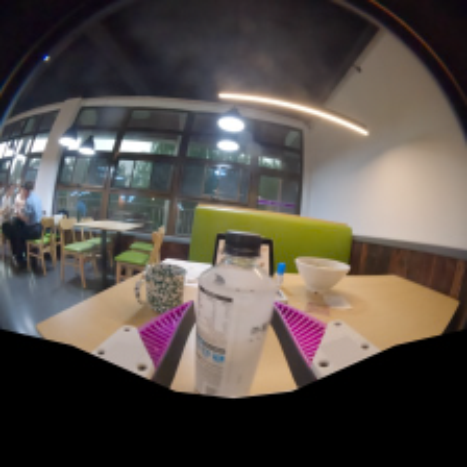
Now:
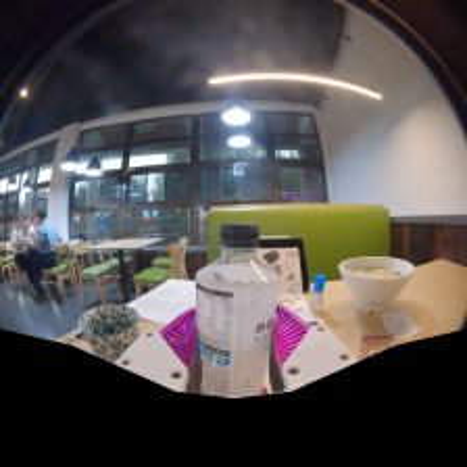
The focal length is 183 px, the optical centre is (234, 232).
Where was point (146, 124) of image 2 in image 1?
[142, 110]
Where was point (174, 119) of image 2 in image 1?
[169, 111]
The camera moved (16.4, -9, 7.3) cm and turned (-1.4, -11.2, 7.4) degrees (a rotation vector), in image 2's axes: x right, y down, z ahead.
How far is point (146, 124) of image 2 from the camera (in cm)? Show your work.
Match in image 1: (142, 110)
Lens distortion: too large to triangulate
Depth: about 283.9 cm
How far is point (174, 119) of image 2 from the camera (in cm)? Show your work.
Match in image 1: (169, 111)
Lens distortion: too large to triangulate
Depth: about 282.9 cm
